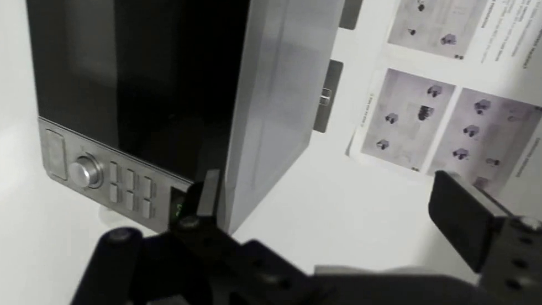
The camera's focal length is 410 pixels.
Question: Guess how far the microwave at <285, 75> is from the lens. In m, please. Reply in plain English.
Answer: Looks like 0.411 m.

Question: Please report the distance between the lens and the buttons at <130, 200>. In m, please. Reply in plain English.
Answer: Its depth is about 0.413 m.

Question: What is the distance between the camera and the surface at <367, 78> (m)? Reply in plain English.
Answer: It's roughly 0.732 m from the lens.

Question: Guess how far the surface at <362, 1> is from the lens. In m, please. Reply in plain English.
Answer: I'd say 0.687 m.

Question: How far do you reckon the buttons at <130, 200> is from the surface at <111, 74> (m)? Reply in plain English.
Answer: That's roughly 0.132 m.

